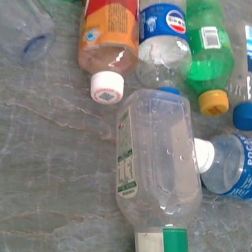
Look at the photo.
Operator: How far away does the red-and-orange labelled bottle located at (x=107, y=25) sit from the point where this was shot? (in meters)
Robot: 0.246 meters
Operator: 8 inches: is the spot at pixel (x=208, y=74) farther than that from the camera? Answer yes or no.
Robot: Yes
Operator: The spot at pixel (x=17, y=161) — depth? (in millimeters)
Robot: 215 millimeters
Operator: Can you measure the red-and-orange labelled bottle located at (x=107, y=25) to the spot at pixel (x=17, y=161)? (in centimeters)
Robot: 14.3 centimeters
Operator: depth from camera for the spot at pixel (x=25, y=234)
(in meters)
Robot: 0.197 meters
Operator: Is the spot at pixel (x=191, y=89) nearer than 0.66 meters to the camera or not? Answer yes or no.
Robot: Yes
